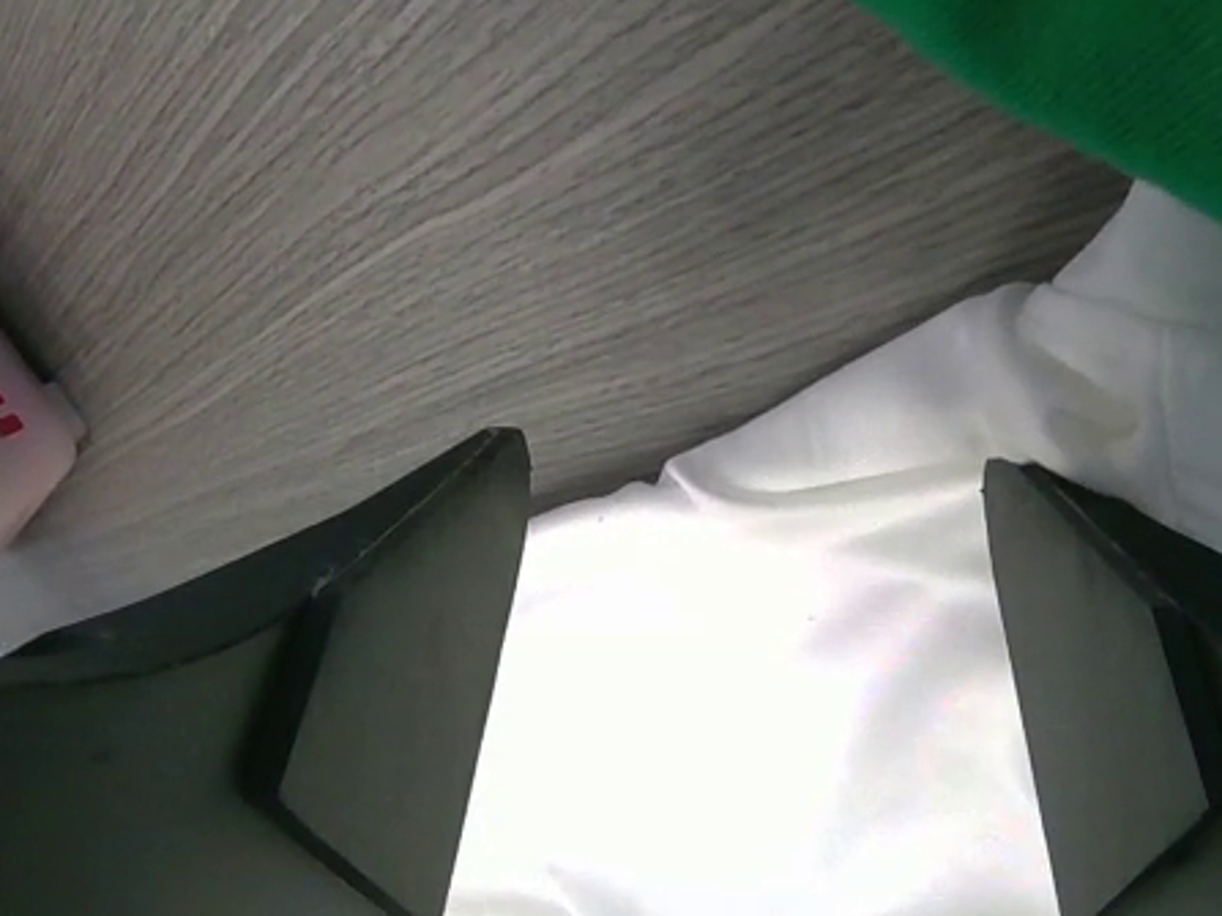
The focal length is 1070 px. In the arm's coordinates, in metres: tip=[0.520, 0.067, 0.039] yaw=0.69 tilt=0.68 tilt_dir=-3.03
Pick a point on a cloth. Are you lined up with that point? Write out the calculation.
Cloth: pixel (753, 750)
Spot straight below the gripper: (821, 395)
Offset right in the image ≈ -0.013 m
Offset up in the image ≈ -0.091 m
Image right, in the arm's axes = (cos(yaw), sin(yaw)) = (cos(0.69), sin(0.69)) = (0.771, 0.637)
Image up, in the arm's axes = (-sin(yaw), cos(yaw)) = (-0.637, 0.771)
Move = offset right * image right + offset up * image up = -0.013 * (0.771, 0.637) + (-0.091) * (-0.637, 0.771) = (0.048, -0.078) m
Target = tip + move = (0.520, 0.067) + (0.048, -0.078) = (0.568, -0.011) m
Distance to move = sqrt(0.048^2 + (-0.078)^2) = 0.092 m
Lined up (within 0.02 m)? 0.092 >= 0.02, so no
